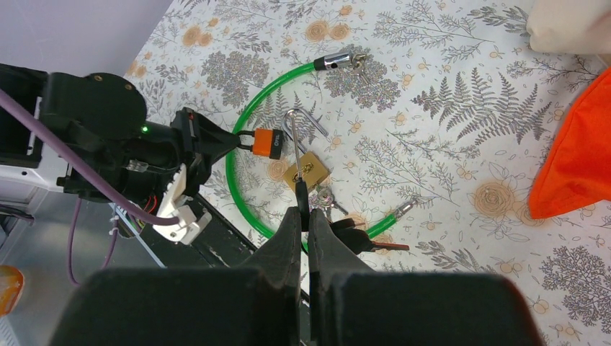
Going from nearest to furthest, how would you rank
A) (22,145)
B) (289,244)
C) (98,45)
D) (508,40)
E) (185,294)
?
(185,294) → (289,244) → (22,145) → (508,40) → (98,45)

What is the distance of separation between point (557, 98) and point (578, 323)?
0.245 metres

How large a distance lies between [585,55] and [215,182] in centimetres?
52.6

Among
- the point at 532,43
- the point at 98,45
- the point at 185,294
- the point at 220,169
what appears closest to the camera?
the point at 185,294

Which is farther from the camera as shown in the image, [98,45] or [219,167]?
[98,45]

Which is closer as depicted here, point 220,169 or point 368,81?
point 368,81

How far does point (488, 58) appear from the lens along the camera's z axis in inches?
15.74

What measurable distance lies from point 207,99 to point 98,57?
12.47 inches

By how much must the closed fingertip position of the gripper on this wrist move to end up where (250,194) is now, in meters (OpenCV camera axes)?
(-0.090, 0.011, 0.341)

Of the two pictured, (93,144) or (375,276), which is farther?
(93,144)

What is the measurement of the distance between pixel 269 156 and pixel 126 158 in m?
0.196

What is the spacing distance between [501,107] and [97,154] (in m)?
0.453

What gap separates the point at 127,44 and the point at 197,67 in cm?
24.4

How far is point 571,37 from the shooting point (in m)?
0.306

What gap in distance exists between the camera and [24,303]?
63.6 centimetres

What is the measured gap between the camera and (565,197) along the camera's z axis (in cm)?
32.6

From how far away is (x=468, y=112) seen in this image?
39.4 centimetres

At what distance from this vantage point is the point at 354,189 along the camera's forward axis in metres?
0.429

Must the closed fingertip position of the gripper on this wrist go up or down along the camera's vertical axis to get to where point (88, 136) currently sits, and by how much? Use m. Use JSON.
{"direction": "up", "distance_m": 0.052}

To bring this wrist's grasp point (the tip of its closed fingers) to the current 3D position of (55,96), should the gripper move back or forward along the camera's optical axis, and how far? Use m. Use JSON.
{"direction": "forward", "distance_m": 0.093}

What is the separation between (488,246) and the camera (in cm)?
35.4

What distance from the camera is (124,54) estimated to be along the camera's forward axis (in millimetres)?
711

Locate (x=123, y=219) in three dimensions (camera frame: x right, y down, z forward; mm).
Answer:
(-348, 81, 582)

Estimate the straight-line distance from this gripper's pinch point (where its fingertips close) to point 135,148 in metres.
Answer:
0.253

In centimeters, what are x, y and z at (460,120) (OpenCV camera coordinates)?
(19.4, -7.1, 39.6)

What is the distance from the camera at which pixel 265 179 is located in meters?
0.485

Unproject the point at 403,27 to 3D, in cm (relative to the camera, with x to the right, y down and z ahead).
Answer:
(14.0, -21.8, 45.4)
